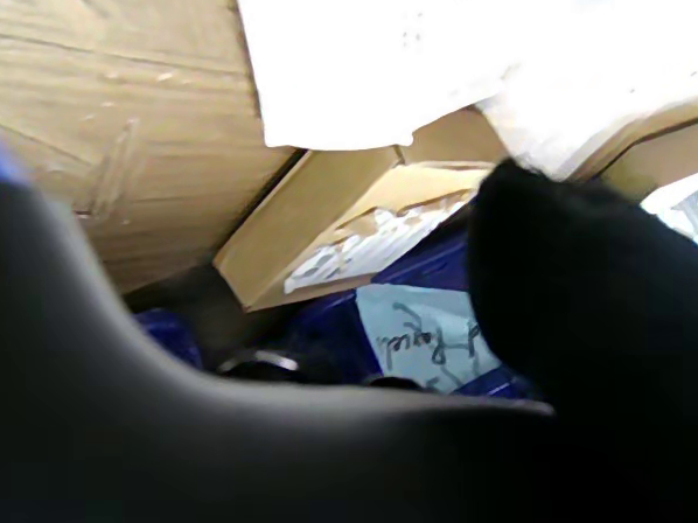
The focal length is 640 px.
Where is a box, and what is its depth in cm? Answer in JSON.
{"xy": [358, 203], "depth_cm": 25.0}
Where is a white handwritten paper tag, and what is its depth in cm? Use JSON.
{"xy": [420, 326], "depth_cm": 45.1}
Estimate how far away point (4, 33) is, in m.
0.138
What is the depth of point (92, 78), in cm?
16.4
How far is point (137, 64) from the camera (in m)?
0.167
